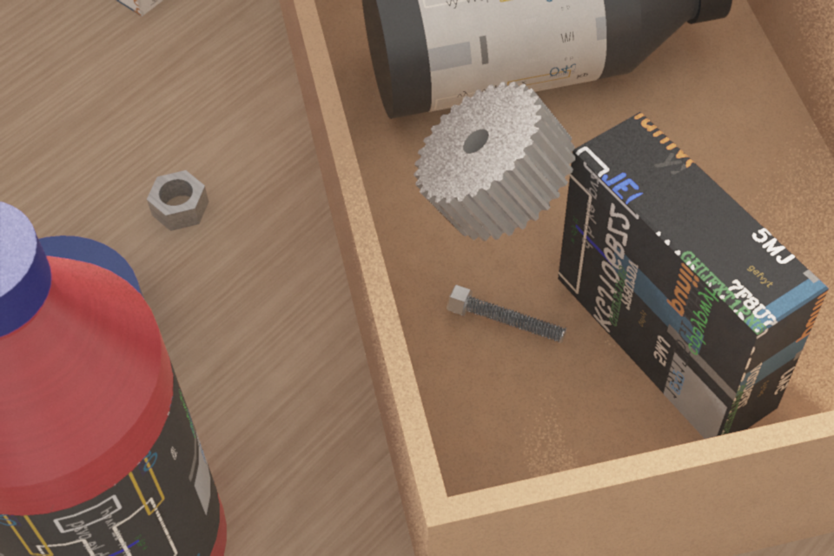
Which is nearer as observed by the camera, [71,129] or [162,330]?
[162,330]

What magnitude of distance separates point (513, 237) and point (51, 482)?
219mm

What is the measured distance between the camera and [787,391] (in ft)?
1.41

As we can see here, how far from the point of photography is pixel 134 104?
518 millimetres

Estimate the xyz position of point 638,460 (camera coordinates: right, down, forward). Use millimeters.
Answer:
(59, 49, 338)

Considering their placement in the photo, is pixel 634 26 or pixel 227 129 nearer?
pixel 634 26

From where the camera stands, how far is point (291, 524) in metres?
0.41

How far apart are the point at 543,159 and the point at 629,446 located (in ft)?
0.34

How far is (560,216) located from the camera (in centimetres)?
47.6

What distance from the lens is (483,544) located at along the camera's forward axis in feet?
1.14

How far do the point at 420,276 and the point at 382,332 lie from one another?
0.329 feet

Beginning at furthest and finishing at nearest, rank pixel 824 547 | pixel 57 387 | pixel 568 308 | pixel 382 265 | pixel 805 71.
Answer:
pixel 805 71, pixel 568 308, pixel 824 547, pixel 382 265, pixel 57 387

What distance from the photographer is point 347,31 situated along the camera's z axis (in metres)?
0.53

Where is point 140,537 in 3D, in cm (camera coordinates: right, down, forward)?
(-7.5, 7.0, 34.2)

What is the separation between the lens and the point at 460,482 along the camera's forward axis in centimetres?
41.4

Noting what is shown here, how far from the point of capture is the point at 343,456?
1.392 feet
